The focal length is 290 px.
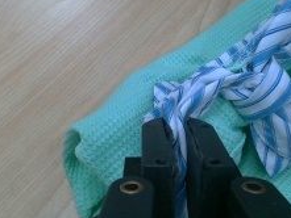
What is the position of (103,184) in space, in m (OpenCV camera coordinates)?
(-0.020, 0.036, 0.132)

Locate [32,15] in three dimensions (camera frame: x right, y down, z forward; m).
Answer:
(-0.086, -0.071, 0.220)

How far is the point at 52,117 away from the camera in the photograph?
177mm

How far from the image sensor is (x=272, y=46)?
10.6 cm

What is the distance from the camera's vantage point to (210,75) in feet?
0.335

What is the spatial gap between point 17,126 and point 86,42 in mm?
74

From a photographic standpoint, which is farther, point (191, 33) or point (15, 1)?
point (15, 1)

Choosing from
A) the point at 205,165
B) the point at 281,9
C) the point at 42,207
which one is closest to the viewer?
the point at 205,165

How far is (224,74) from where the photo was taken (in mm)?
102

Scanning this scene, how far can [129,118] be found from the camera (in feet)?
0.398

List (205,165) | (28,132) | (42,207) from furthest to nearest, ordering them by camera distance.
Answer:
(28,132)
(42,207)
(205,165)

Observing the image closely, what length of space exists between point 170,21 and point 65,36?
76mm

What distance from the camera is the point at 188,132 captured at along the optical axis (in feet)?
0.299

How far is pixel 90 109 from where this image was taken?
177 mm

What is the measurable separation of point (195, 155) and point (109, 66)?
4.94 inches

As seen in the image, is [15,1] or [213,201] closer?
[213,201]

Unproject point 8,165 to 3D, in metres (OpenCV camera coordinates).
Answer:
(-0.080, 0.033, 0.164)

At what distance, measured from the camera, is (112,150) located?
11.4 centimetres

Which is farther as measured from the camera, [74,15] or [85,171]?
[74,15]

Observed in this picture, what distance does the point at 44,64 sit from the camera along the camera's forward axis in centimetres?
19.7

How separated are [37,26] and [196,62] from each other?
12.3cm

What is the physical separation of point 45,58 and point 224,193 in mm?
165

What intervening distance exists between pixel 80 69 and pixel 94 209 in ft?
0.321
